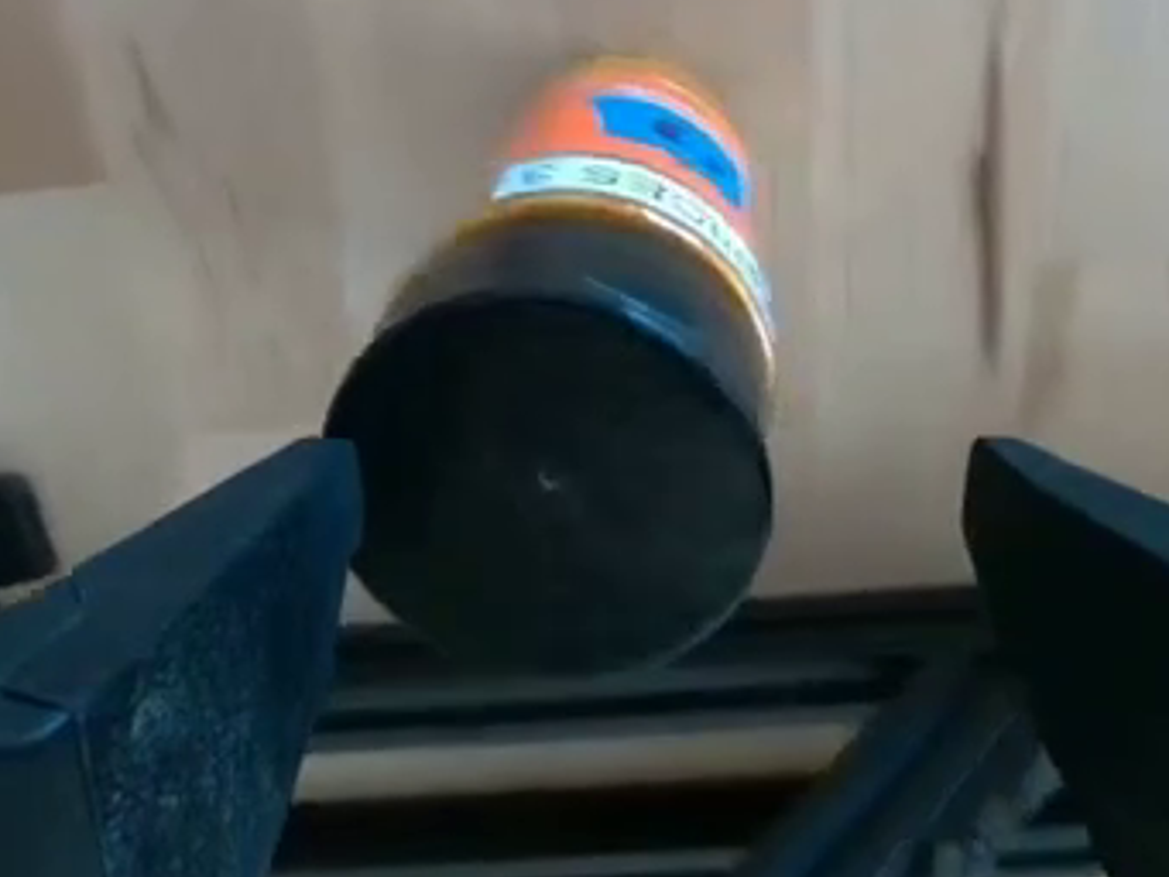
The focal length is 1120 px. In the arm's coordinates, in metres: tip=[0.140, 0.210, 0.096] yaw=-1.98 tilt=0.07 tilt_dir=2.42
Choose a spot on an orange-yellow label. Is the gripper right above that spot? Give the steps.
Orange-yellow label: at (625, 138)
Where the gripper would land: (666, 484)
Error right in the picture ≈ -0.003 m
Error up in the picture ≈ 0.019 m
Picture right, in the arm's axes = (cos(yaw), sin(yaw)) = (cos(-1.98), sin(-1.98)) = (-0.398, -0.917)
Picture up, in the arm's axes = (-sin(yaw), cos(yaw)) = (0.917, -0.398)
Move = error right × picture right + error up × picture up = -0.003 × (-0.398, -0.917) + 0.019 × (0.917, -0.398) = (0.019, -0.005) m
New position = tip + move = (0.140, 0.210) + (0.019, -0.005) = (0.159, 0.205) m
Distance to move = √(0.019² + (-0.005)²) = 0.01965 m
Lined up (within 0.02 m)? 0.01965 < 0.02, so yes
